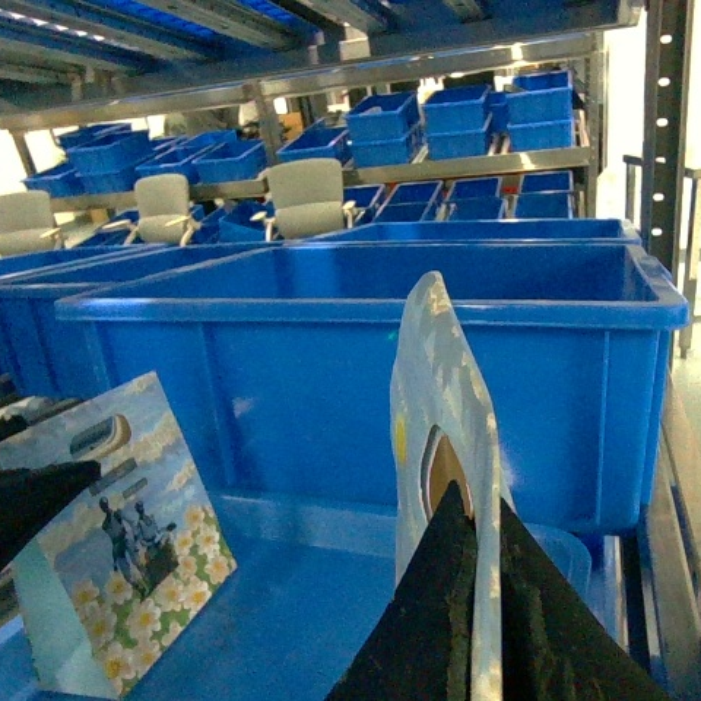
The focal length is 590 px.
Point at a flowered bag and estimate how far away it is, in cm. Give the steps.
Location: (111, 580)
Endpoints: (53, 418), (154, 663)
Span in the image = √((154 − 53)² + (663 − 418)²) = 265 px
True span ≈ 16.0 cm
Depth = focal length × true span ÷ span in the image = 590 × 16.0 ÷ 265 = 35.6 cm
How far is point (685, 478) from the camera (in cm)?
50.4
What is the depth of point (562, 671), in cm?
6.2
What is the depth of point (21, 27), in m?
0.802
